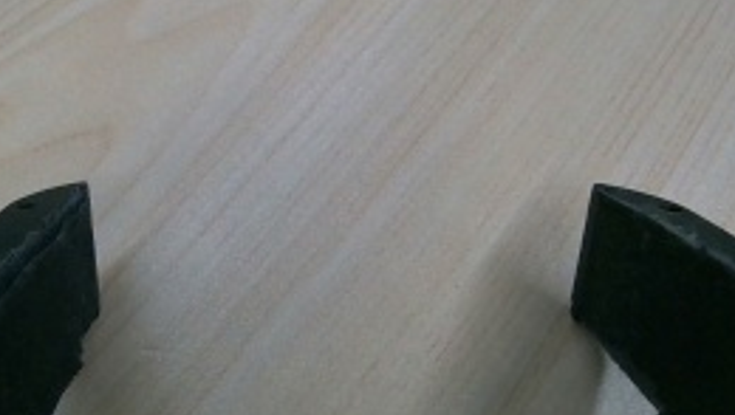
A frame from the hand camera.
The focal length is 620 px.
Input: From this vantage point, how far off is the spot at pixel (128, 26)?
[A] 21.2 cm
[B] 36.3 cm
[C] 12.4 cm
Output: C
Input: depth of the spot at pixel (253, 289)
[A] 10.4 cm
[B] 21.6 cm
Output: A
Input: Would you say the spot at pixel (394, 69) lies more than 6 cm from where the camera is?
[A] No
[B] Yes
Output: B
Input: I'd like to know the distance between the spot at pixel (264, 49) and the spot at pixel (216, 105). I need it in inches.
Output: 0.7 in
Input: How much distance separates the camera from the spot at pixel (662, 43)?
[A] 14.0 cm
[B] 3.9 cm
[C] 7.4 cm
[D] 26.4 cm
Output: A
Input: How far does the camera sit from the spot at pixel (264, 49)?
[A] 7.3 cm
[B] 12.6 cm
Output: B
